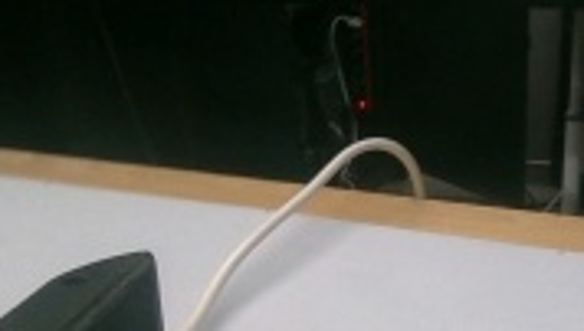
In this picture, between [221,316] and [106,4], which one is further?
[106,4]

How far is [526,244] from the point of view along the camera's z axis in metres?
0.434

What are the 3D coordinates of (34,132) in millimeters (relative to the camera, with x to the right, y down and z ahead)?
(-567, -68, 1727)

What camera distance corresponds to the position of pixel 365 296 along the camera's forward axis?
373 mm

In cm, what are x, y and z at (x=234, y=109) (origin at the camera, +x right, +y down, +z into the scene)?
(-13.2, -13.4, 182.5)

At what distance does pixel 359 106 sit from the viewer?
232.1 cm

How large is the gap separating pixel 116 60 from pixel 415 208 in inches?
52.91

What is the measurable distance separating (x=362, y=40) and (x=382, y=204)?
5.952 feet

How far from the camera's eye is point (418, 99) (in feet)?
7.508

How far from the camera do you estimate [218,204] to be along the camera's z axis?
1.723 feet

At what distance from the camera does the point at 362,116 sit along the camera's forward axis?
91.88 inches

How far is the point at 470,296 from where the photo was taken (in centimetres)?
36.1

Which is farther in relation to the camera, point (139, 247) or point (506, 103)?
point (506, 103)

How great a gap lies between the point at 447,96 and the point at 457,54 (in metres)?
0.138

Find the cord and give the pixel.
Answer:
[270, 227]

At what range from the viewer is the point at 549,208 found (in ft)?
6.145

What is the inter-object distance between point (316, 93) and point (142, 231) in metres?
1.553

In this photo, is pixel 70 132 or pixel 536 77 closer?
pixel 70 132
